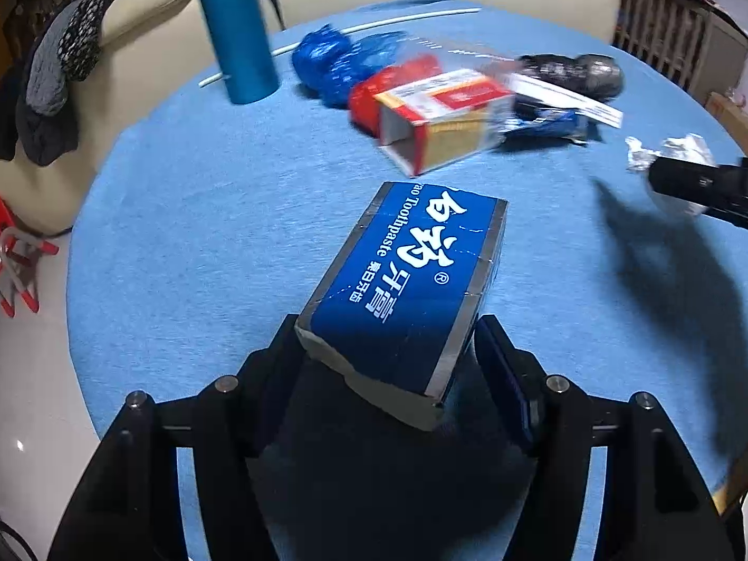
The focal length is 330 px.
* **estimated depth of the blue bottle (mm):** 256
* **the blue toothpaste box physical width (mm):** 52
* **measured depth of the blue toothpaste box (mm):** 98
* **the blue bottle @ (240,34) distance from the blue toothpaste box @ (390,317) (mm):** 317
